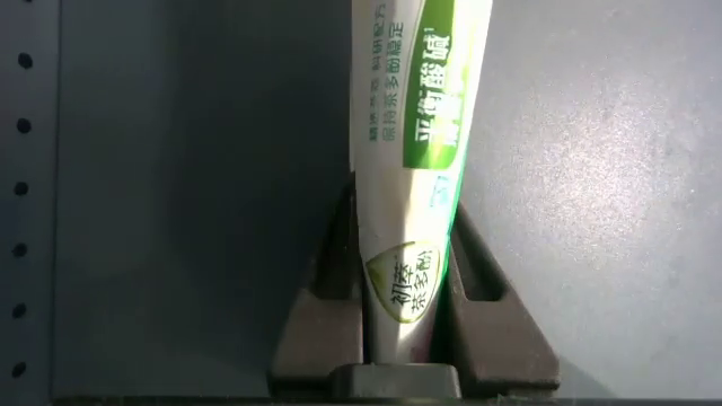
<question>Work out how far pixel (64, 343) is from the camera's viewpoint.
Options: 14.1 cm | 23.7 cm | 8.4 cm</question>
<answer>14.1 cm</answer>
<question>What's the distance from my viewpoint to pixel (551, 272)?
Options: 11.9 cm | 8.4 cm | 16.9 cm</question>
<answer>11.9 cm</answer>
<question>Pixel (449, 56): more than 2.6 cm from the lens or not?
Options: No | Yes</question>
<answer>Yes</answer>
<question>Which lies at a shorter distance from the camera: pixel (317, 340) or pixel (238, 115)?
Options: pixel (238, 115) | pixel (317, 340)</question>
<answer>pixel (317, 340)</answer>
